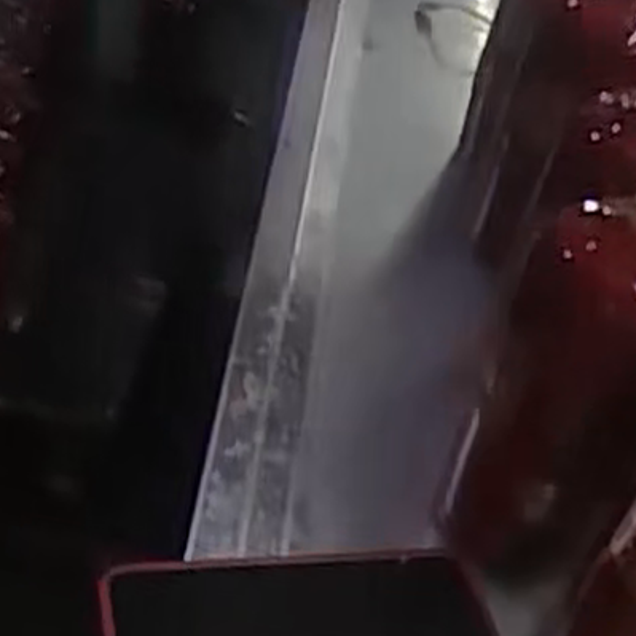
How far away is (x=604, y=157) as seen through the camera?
0.569 metres

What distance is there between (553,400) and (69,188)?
2.635 ft

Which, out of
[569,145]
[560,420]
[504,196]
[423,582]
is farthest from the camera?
[504,196]

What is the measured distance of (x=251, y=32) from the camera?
4.663 ft

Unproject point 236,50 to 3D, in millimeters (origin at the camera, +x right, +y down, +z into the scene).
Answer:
(-95, -302, 1419)

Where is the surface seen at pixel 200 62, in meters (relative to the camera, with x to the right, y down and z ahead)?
(-0.137, -0.290, 1.423)

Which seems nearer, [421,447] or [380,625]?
[421,447]

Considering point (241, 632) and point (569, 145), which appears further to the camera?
point (241, 632)

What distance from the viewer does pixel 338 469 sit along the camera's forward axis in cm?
61.1

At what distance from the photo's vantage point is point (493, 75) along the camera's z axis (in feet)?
2.690

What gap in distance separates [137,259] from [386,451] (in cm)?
70.3

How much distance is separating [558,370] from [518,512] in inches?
2.94

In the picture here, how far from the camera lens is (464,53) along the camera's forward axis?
37.48 inches

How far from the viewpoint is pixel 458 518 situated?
1.911 ft

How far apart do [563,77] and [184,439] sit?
2.044 ft

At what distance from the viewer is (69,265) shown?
1234mm

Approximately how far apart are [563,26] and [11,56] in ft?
2.365

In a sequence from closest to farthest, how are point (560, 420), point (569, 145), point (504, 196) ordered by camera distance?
point (560, 420)
point (569, 145)
point (504, 196)

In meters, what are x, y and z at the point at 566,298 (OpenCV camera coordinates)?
(0.098, -0.006, 0.501)

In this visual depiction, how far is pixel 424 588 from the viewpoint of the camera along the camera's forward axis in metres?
0.703

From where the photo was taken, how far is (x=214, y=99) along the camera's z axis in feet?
4.744

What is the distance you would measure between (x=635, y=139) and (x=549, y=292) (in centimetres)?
9.5

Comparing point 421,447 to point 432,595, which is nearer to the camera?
point 421,447
